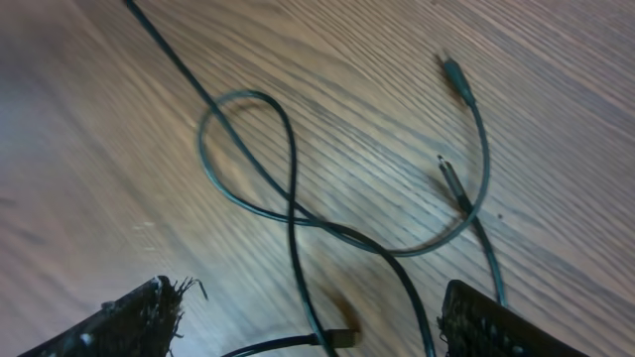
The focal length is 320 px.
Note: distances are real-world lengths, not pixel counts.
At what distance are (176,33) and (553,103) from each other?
308 millimetres

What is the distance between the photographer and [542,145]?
0.224 m

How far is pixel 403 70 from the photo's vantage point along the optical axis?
0.811 ft

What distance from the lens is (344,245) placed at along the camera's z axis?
23.4 cm

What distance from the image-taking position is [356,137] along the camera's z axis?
0.804 ft

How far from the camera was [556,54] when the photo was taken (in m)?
0.232

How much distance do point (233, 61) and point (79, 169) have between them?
16.4cm

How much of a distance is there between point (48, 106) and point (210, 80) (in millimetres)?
160

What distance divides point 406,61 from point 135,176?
0.785 feet

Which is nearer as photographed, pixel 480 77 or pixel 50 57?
pixel 480 77

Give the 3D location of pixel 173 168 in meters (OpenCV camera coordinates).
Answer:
(-0.117, -0.007, 0.265)

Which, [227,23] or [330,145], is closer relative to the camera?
[330,145]

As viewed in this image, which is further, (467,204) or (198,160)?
(198,160)

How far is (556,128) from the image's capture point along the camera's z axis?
0.735ft

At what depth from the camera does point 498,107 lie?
23.2 cm

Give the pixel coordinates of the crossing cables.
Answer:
(293, 214)

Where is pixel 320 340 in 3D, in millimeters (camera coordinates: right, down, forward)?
(4, 115, 225)

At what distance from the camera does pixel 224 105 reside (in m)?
0.266
